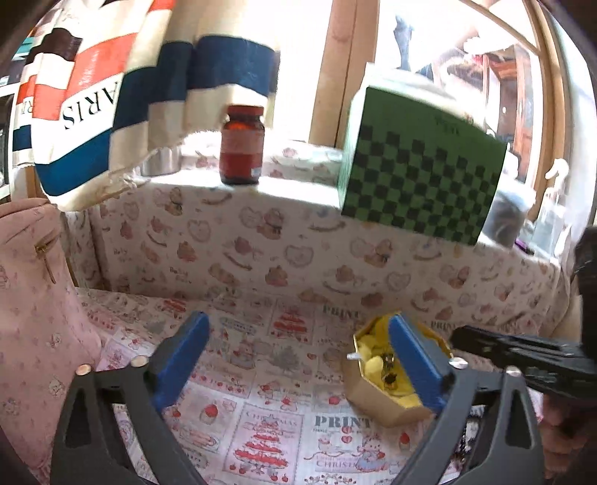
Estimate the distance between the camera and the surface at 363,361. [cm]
Its depth is about 18.0 cm.
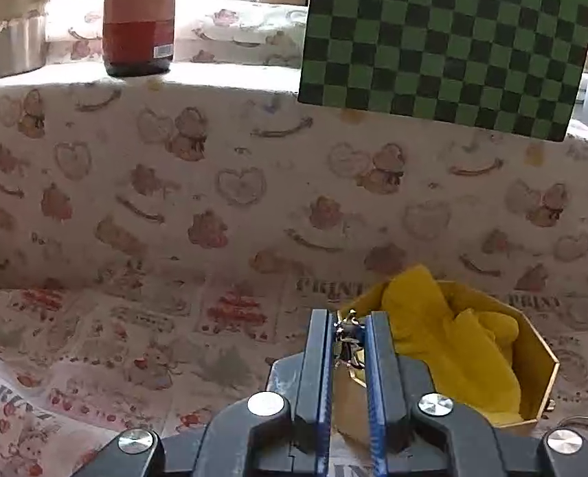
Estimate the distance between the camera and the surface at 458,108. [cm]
Its depth is about 22.6 cm.
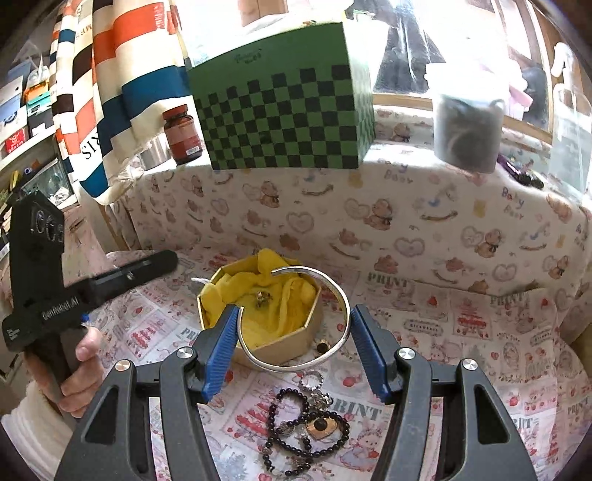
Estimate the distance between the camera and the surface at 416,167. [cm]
Its depth is about 18.0 cm.
